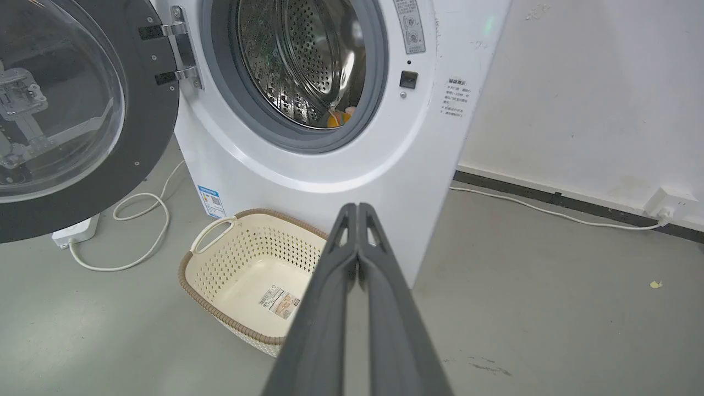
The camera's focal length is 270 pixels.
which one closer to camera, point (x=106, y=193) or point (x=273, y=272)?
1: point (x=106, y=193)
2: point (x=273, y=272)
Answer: 1
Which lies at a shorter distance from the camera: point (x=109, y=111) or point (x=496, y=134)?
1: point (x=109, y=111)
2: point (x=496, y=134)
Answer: 1
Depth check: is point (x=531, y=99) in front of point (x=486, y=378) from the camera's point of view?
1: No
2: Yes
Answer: 1
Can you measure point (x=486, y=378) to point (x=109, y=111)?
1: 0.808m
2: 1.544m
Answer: 1
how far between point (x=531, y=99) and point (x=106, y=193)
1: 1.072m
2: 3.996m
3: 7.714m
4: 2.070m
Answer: 1
